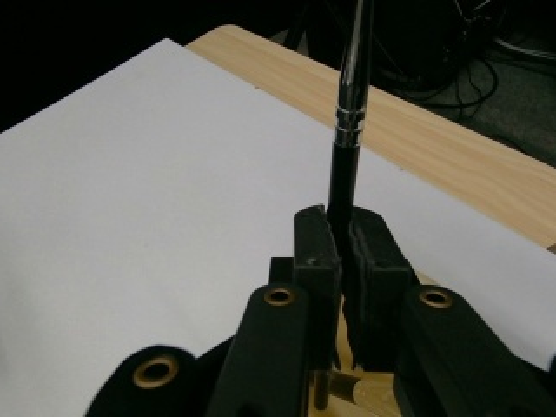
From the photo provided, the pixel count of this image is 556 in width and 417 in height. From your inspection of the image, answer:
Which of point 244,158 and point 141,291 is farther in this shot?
point 244,158

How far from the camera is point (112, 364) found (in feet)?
0.890

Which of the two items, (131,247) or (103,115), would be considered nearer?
(131,247)

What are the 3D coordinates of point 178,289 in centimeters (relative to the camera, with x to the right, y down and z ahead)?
(-7.7, 6.3, 29.7)

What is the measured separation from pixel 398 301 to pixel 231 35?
0.561 m

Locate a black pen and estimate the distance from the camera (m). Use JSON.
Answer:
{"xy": [343, 146], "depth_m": 0.088}

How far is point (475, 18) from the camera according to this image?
127.1 centimetres

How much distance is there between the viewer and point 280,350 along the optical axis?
0.057 metres

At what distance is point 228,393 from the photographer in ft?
0.164

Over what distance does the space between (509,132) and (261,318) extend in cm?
137.6

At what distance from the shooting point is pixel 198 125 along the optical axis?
1.354ft

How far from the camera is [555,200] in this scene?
0.302 meters

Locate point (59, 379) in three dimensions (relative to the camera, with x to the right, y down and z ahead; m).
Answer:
(-0.154, 0.121, 0.273)

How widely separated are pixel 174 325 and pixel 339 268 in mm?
231

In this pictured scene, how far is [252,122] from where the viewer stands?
0.398 m

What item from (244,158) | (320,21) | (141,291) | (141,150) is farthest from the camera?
(320,21)

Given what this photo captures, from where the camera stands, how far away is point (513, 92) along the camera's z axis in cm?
127.9
